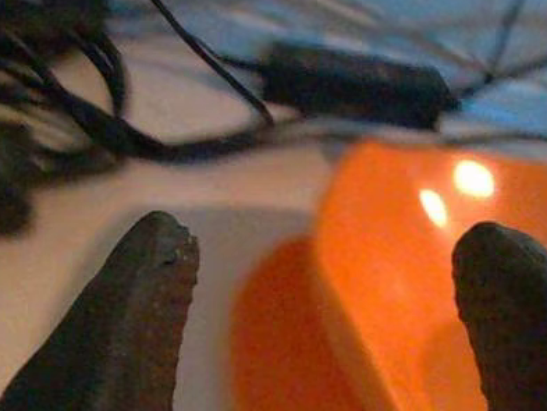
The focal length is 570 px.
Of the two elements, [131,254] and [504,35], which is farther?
[504,35]

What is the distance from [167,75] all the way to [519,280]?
14.12 inches

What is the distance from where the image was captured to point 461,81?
0.42 meters

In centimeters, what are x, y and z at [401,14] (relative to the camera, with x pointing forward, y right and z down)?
(40.7, 9.2, -13.7)

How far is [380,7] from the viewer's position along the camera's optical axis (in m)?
0.41

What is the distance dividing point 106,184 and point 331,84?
17.4 cm

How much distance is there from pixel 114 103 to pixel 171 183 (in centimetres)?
5.2

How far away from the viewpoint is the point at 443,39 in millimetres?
407

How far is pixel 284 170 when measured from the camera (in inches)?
13.14

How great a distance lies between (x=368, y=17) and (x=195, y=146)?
0.580 ft

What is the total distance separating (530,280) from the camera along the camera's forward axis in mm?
80

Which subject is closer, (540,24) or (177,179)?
(177,179)

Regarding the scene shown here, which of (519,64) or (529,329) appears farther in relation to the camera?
(519,64)

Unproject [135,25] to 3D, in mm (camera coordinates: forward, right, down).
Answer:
(434, -106, -137)

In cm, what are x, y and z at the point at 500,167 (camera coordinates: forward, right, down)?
(23.8, 9.6, -1.5)

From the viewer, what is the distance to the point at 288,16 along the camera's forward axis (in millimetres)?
423

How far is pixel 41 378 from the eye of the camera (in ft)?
0.21

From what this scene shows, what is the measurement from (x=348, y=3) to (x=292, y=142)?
12.7 centimetres

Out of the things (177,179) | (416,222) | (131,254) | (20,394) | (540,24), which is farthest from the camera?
(540,24)

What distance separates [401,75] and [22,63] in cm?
24.9

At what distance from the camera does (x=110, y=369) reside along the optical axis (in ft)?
0.21

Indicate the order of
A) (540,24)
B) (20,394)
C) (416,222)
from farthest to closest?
(540,24) → (416,222) → (20,394)

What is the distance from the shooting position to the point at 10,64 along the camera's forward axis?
332 millimetres
